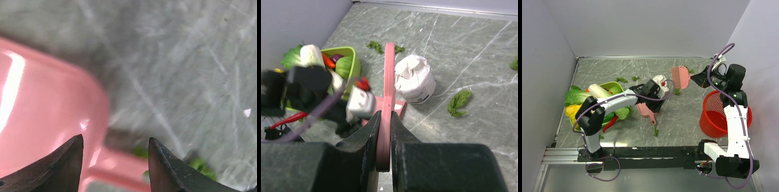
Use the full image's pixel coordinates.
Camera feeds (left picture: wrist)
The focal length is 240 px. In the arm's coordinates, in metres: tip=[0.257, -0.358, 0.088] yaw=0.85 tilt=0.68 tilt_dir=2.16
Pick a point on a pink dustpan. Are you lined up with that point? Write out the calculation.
Pink dustpan: at (9, 111)
Going straight down, the gripper lands at: (103, 115)
Gap right in the image ≈ -0.080 m
Gap up in the image ≈ 0.006 m
Image right, in the arm's axes = (cos(yaw), sin(yaw)) = (cos(0.85), sin(0.85)) = (0.660, 0.751)
Image up, in the arm's axes = (-sin(yaw), cos(yaw)) = (-0.751, 0.660)
Move = gap right × image right + gap up × image up = -0.080 × (0.660, 0.751) + 0.006 × (-0.751, 0.660) = (-0.057, -0.056) m
Goal = tip + move = (0.257, -0.358) + (-0.057, -0.056) = (0.200, -0.414) m
Distance to move = √((-0.057)² + (-0.056)²) = 0.080 m
Lined up (within 0.02 m)? 0.080 ≥ 0.02, so no
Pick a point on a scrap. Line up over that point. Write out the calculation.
Scrap: at (200, 164)
Going straight down, the gripper lands at: (103, 115)
Gap right in the image ≈ 0.098 m
Gap up in the image ≈ -0.056 m
Image right, in the arm's axes = (cos(yaw), sin(yaw)) = (cos(0.85), sin(0.85)) = (0.660, 0.751)
Image up, in the arm's axes = (-sin(yaw), cos(yaw)) = (-0.751, 0.660)
Move = gap right × image right + gap up × image up = 0.098 × (0.660, 0.751) + (-0.056) × (-0.751, 0.660) = (0.107, 0.037) m
Goal = tip + move = (0.257, -0.358) + (0.107, 0.037) = (0.364, -0.321) m
Distance to move = √(0.107² + 0.037²) = 0.113 m
Lined up before the move (within 0.02 m)? 0.113 ≥ 0.02, so no
